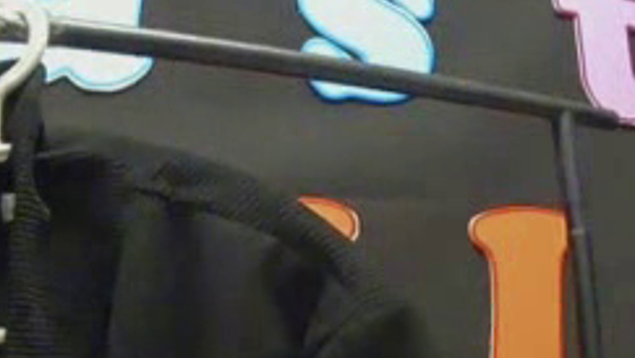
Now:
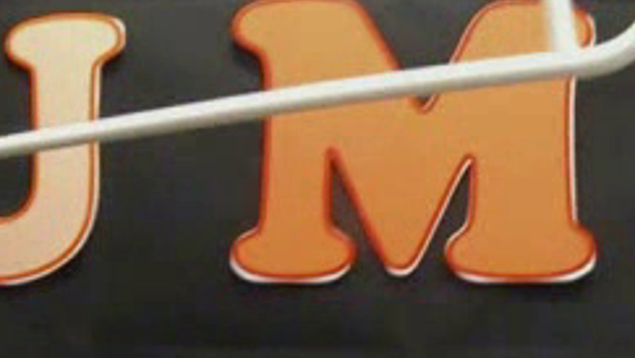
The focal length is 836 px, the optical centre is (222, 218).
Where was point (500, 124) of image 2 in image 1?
hidden
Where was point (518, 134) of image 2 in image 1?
hidden
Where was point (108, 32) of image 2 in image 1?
out of view
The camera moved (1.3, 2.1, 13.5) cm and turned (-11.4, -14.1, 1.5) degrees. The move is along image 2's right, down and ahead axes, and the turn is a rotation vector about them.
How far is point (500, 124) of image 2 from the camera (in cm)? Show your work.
In image 1: hidden, so can't triangulate
Estimated depth ≈ 83.6 cm
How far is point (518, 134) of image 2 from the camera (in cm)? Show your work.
In image 1: hidden, so can't triangulate
Estimated depth ≈ 83.1 cm
